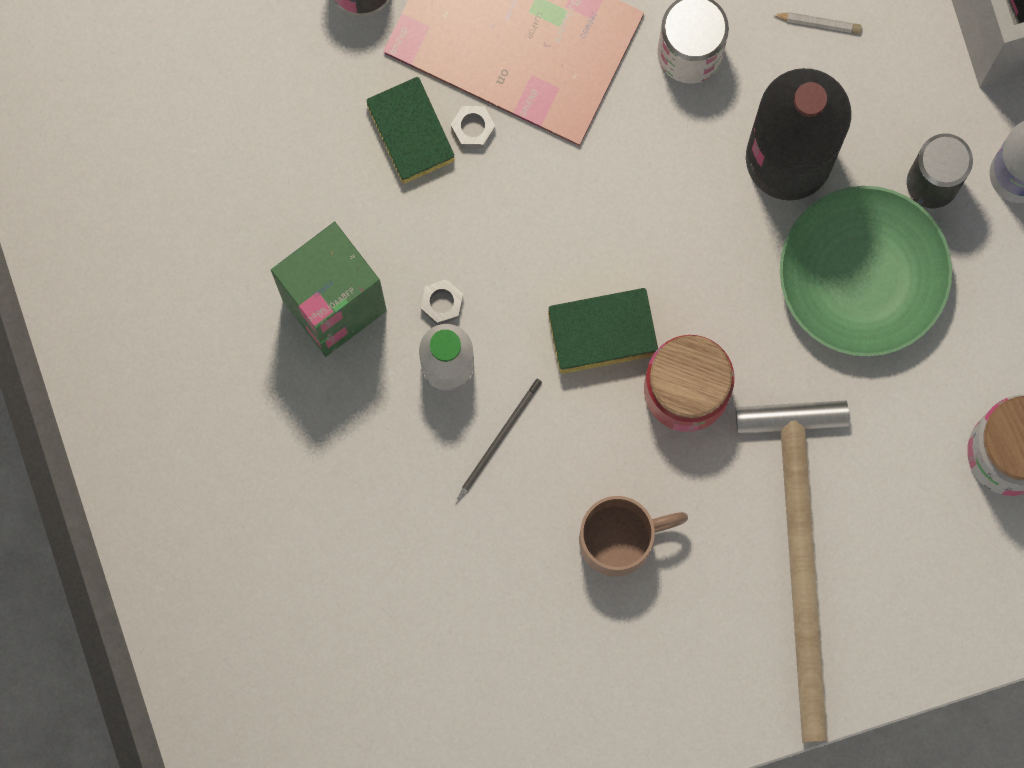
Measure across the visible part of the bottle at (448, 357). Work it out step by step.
Actual span ≈ 5.1 cm
Endpoints: (420, 357), (473, 357)
Apparent span = 473 - 420 = 53 px
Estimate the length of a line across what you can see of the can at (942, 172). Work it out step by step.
Actual span ≈ 5.1 cm
Endpoints: (916, 157), (962, 184)
Apparent span = √((962 - 916)² + (184 - 157)²) = 53 px
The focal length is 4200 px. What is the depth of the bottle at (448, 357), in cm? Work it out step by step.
Distance from the camera = focal length · actual span / apparent span = 4200 · 5.1 / 53 = 404.2 cm
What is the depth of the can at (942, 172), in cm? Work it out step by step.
Distance from the camera = focal length · actual span / apparent span = 4200 · 5.1 / 53 = 404.2 cm
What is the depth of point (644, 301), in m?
4.155
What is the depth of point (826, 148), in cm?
397.1
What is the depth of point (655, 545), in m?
4.166
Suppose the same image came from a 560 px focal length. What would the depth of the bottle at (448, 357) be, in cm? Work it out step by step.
Distance from the camera = focal length · actual span / apparent span = 560 · 5.1 / 53 = 53.9 cm
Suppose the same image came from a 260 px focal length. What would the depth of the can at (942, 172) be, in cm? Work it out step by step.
Distance from the camera = focal length · actual span / apparent span = 260 · 5.1 / 53 = 25.0 cm
